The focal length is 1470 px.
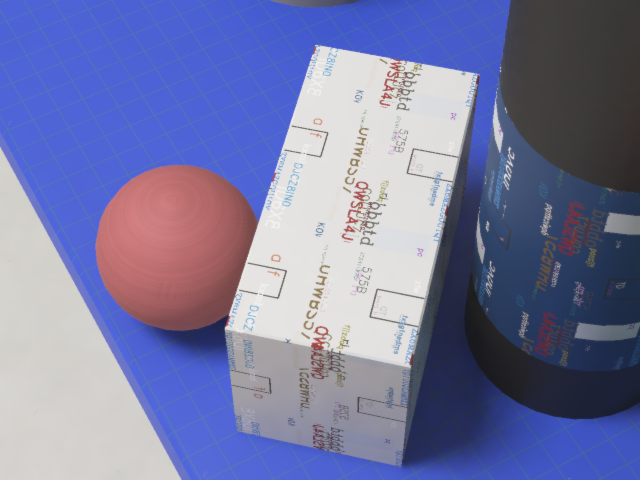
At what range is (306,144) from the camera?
560 millimetres

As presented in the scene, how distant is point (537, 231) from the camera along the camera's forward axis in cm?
49.5

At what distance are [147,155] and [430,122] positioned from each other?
153 mm

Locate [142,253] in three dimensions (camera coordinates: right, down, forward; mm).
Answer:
(-68, 5, 561)

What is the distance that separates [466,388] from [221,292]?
0.108 metres

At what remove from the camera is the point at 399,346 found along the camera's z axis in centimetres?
51.1

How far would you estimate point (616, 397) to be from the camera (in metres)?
0.574

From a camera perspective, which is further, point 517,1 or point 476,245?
point 476,245

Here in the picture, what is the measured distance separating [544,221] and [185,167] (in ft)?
0.528

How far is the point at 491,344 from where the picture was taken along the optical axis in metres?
0.576

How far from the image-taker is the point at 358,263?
53.0 centimetres

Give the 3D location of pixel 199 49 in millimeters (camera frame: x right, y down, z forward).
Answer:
(-57, -90, 695)

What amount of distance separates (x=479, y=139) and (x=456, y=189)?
0.095m

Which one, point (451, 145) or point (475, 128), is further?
point (475, 128)

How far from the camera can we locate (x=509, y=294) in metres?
0.538

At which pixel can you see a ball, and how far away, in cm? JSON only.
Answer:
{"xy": [175, 246], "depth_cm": 55.9}

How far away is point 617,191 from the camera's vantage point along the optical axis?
0.458m

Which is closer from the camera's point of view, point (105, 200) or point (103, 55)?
point (105, 200)
